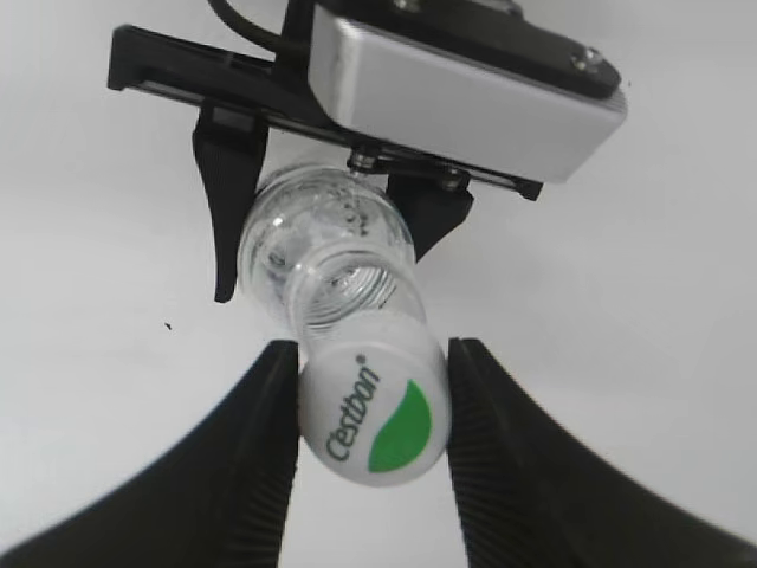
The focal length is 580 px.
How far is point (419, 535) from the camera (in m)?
0.328
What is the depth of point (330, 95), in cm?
12.9
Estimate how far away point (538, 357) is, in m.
0.323
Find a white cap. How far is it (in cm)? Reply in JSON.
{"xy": [374, 391], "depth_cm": 10.7}
